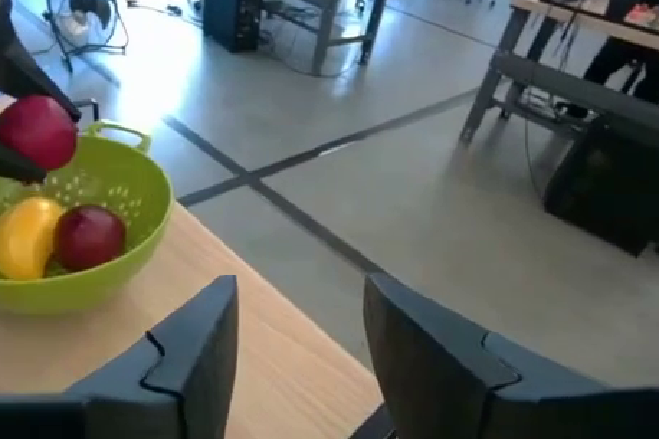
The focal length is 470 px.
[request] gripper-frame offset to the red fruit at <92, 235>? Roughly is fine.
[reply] 121 mm left, 57 mm down, 178 mm forward
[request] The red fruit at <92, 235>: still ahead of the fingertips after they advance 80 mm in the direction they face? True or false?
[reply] true
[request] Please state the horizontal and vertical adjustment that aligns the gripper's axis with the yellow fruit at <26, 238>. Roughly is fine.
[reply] 164 mm left, 59 mm down
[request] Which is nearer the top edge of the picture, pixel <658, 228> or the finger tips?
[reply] pixel <658, 228>
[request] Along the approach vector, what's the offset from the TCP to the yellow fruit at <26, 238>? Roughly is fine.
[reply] 179 mm
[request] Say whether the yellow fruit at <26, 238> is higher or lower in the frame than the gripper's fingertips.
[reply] higher
